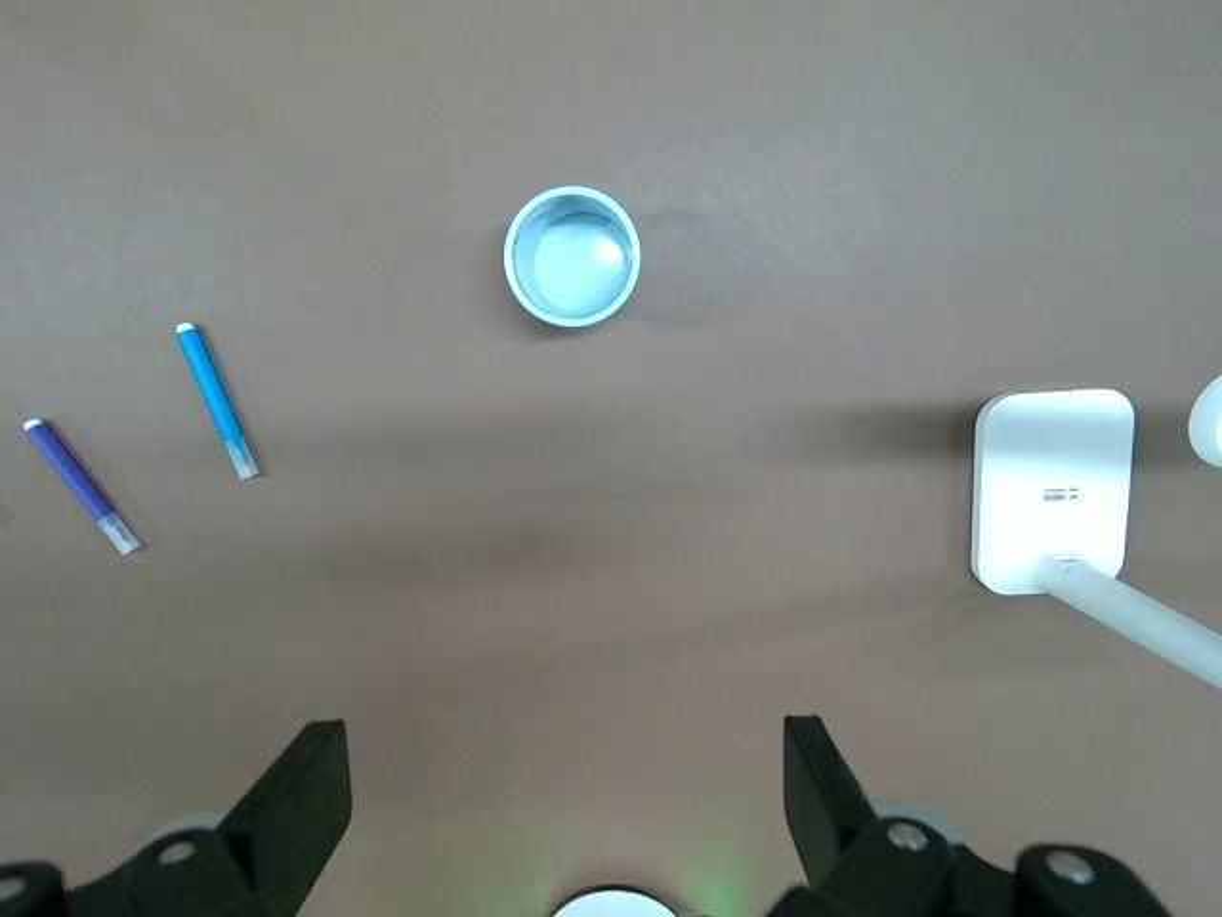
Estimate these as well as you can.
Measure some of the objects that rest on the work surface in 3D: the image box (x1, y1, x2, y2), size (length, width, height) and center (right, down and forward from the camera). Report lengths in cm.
1. light blue cup: [504, 185, 640, 329]; [9.3, 8.9, 8.0]; [-2.5, -14.2, 53.8] cm

